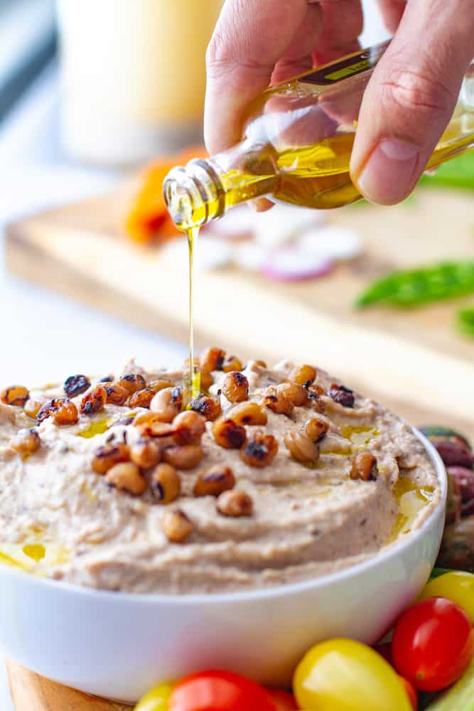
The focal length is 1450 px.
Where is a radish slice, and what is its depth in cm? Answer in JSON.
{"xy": [295, 266], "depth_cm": 71.1}
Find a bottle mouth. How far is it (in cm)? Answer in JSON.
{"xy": [193, 194], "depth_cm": 40.5}
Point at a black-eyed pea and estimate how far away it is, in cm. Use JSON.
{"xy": [165, 483], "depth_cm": 36.0}
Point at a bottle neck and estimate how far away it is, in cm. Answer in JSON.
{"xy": [217, 183], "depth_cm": 41.1}
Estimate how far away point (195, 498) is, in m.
0.365
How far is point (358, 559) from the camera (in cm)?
36.2
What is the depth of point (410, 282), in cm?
69.7
